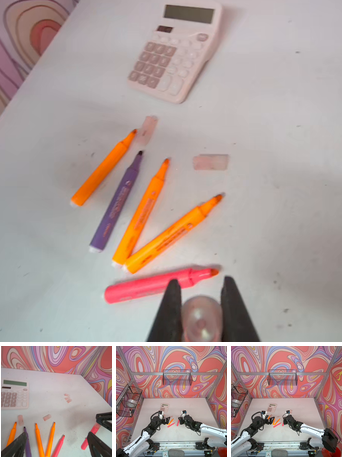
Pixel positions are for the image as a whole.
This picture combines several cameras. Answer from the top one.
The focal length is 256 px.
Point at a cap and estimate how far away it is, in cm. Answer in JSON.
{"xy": [199, 326], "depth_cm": 6.9}
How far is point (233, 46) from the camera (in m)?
0.365
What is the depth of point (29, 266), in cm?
32.5
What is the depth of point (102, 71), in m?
0.461
